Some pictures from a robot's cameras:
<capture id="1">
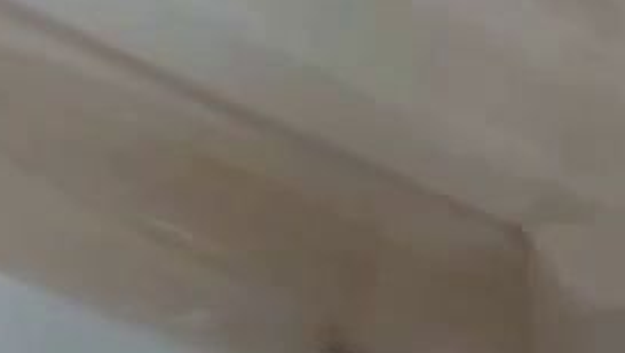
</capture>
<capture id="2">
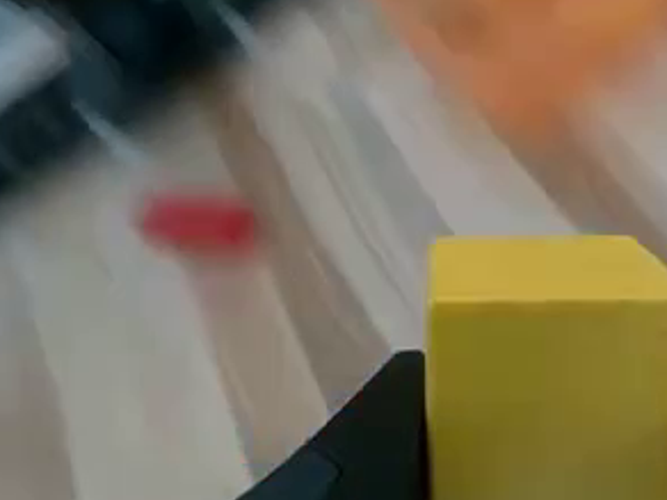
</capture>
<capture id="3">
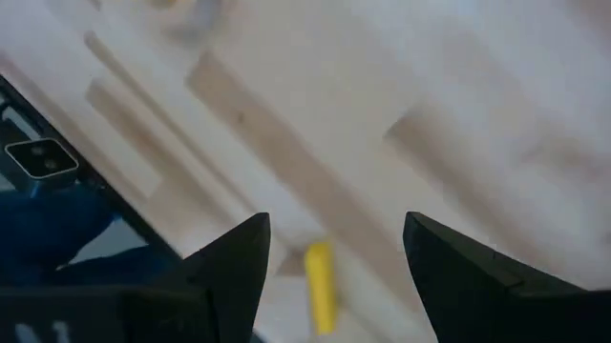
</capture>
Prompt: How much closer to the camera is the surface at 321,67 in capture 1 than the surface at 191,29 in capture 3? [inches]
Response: 5.9 in

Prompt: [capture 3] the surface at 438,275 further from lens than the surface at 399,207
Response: no

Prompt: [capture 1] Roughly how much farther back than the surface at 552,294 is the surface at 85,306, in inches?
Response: 1.1 in

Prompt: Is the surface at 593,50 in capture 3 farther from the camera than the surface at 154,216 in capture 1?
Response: yes

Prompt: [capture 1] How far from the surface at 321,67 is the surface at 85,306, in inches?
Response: 1.9 in

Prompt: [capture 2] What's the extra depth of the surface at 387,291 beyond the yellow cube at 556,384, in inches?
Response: 10.2 in

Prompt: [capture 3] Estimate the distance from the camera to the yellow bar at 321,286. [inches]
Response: 10.1 in

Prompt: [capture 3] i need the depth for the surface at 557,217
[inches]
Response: 8.5 in

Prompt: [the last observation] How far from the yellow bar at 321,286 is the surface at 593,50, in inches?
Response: 9.7 in

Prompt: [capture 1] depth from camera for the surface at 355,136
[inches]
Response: 4.0 in

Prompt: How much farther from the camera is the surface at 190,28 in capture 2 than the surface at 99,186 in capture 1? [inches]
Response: 14.8 in

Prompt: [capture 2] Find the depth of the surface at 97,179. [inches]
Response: 19.6 in

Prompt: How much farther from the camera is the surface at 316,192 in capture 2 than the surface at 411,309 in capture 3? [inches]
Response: 4.9 in

